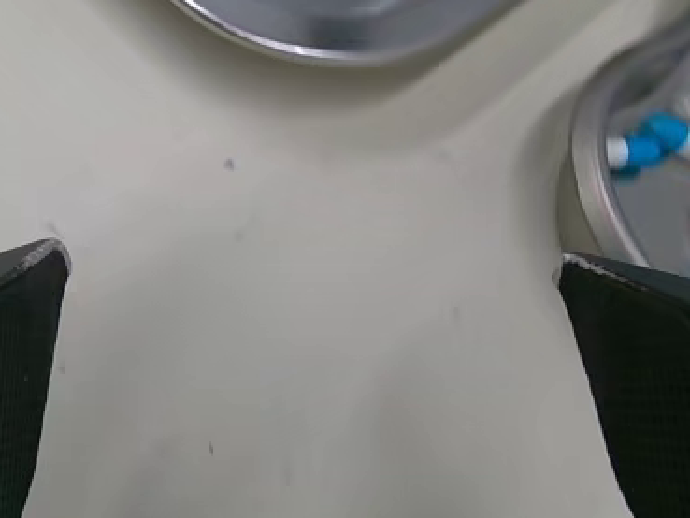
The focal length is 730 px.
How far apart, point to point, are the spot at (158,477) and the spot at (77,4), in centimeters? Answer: 12.1 cm or so.
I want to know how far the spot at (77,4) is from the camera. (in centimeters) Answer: Maybe 17.9 cm.
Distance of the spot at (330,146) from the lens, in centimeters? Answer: Looks like 17.8 cm.
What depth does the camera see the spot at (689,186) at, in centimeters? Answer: It's 19.6 cm away.
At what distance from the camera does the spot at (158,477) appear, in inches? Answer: I'd estimate 5.4 in.
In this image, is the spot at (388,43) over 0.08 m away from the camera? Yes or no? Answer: Yes
